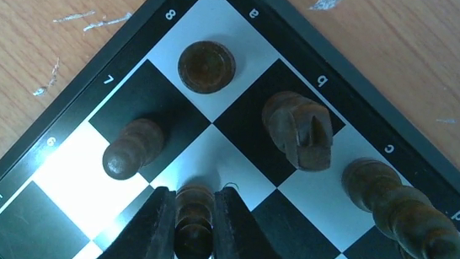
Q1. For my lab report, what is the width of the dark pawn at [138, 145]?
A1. That'd be about 1.2 cm.

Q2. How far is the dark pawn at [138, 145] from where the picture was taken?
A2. I'd estimate 9.6 cm.

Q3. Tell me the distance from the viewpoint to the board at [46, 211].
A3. Approximately 12.2 cm.

